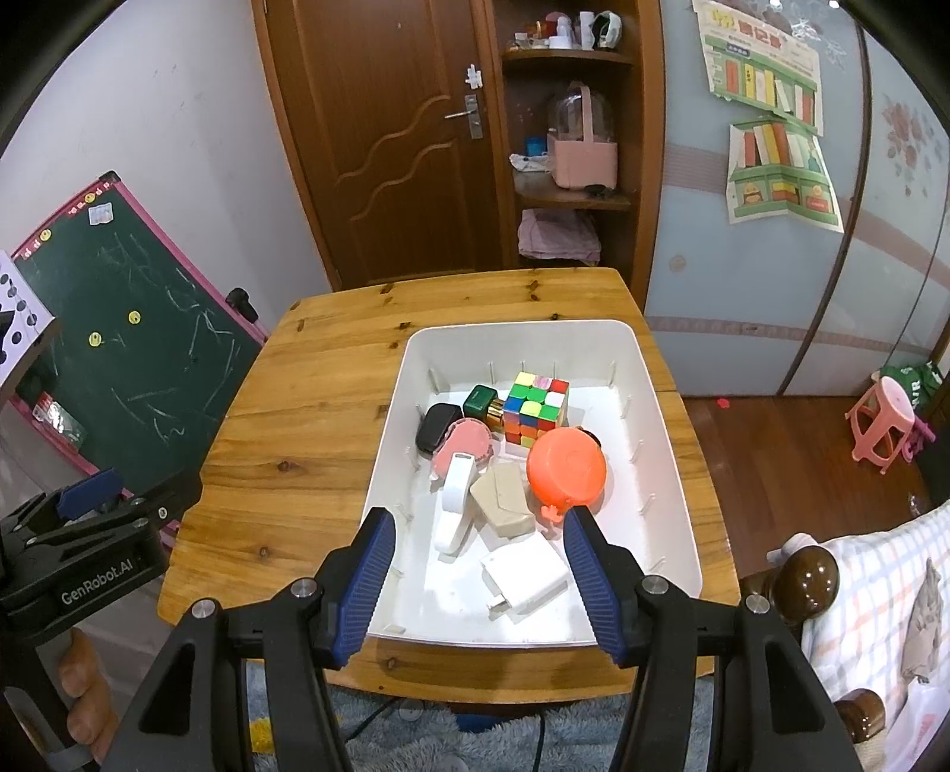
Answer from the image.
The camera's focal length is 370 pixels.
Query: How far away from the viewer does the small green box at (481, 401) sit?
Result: around 38.3 centimetres
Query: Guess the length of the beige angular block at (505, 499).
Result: around 6.7 centimetres
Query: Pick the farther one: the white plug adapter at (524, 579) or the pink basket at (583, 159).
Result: the pink basket
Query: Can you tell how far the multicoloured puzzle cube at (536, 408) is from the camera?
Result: around 34.7 centimetres
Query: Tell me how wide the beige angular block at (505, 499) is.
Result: around 4.1 centimetres
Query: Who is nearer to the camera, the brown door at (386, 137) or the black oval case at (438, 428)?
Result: the black oval case
